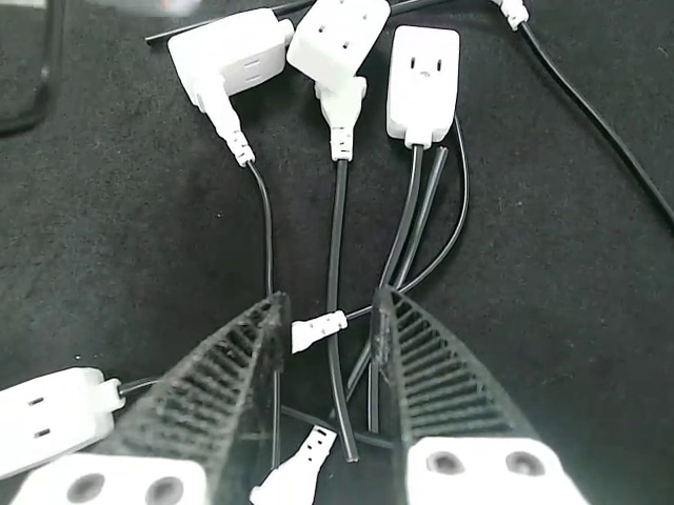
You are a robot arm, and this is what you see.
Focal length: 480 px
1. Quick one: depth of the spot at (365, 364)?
Roughly 19.9 cm
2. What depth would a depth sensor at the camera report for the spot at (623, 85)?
Roughly 23.6 cm
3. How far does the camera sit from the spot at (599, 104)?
Roughly 23.3 cm
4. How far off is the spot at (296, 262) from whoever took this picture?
Roughly 21.0 cm
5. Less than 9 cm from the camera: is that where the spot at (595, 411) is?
No
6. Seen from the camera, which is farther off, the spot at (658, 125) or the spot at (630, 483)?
The spot at (658, 125)
